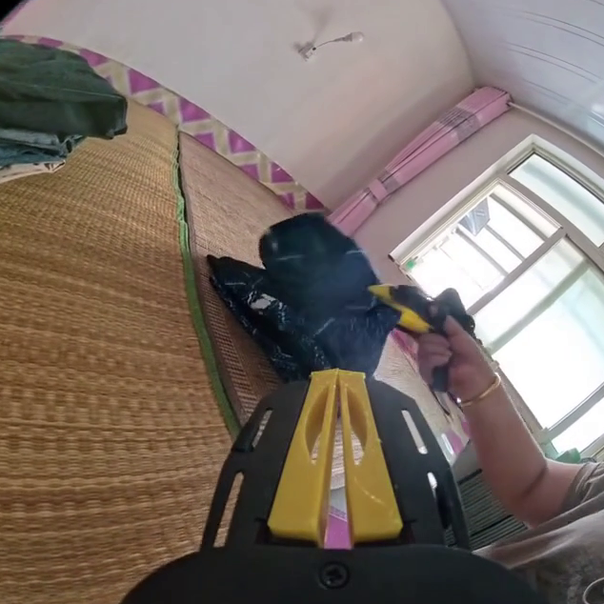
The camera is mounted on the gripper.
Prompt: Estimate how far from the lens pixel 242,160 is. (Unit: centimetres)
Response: 186.6 cm.

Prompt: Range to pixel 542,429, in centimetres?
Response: 107.8 cm.

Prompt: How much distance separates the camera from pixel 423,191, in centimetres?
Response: 199.0 cm.

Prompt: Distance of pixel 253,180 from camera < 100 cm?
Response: No.

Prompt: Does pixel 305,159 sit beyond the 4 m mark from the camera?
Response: No.

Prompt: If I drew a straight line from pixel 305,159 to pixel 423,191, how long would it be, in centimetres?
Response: 95.6 cm.

